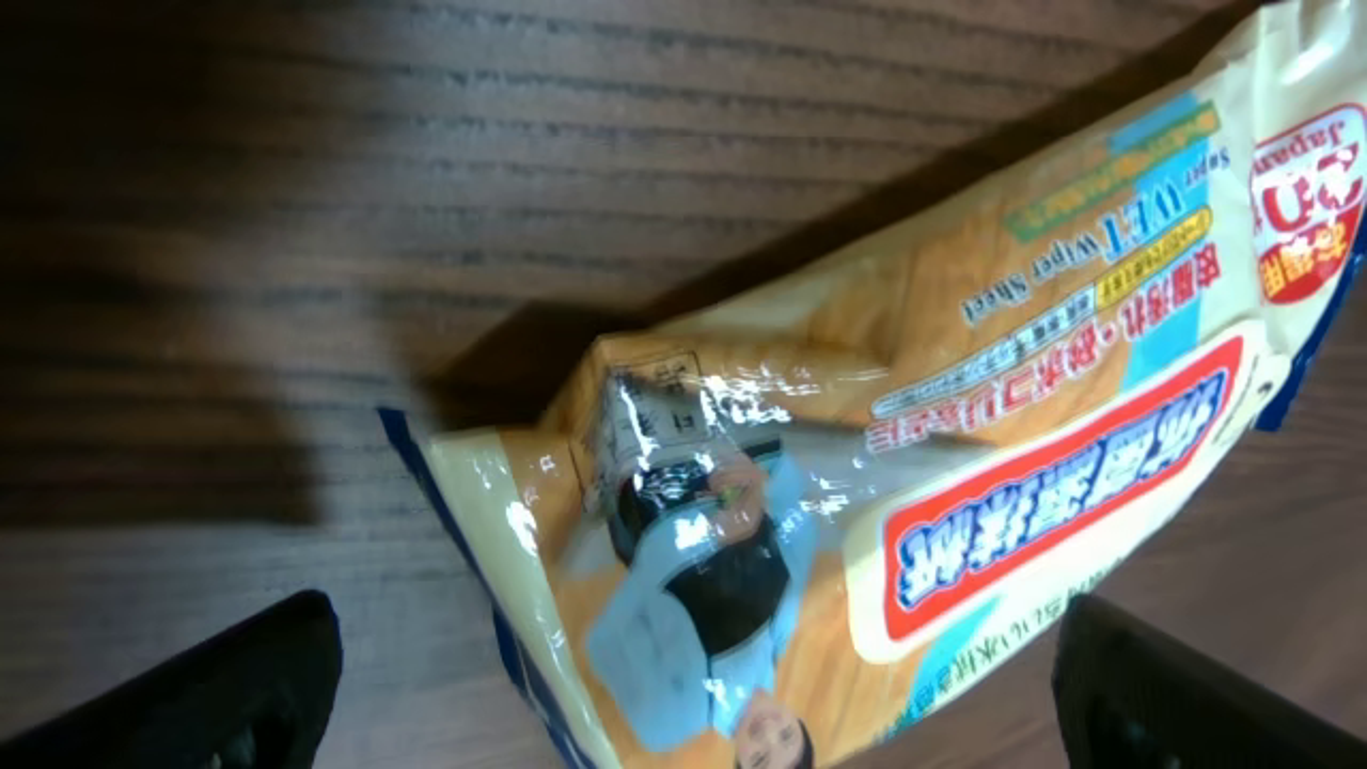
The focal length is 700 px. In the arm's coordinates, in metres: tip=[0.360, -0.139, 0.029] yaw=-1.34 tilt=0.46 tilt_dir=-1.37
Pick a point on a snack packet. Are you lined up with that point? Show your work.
Snack packet: pixel (827, 479)
Spot straight below the gripper: (678, 631)
Gap right in the picture ≈ 0.025 m
Gap up in the picture ≈ 0.015 m
Picture right, in the arm's axes = (cos(yaw), sin(yaw)) = (cos(-1.34), sin(-1.34)) = (0.229, -0.973)
Picture up, in the arm's axes = (-sin(yaw), cos(yaw)) = (0.973, 0.229)
Move = gap right × picture right + gap up × picture up = 0.025 × (0.229, -0.973) + 0.015 × (0.973, 0.229) = (0.020, -0.021) m
Goal = tip + move = (0.360, -0.139) + (0.020, -0.021) = (0.380, -0.160) m
Length of the move = √(0.020² + (-0.021)²) = 0.029 m
Lined up (within 0.02 m)? 0.029 ≥ 0.02, so no
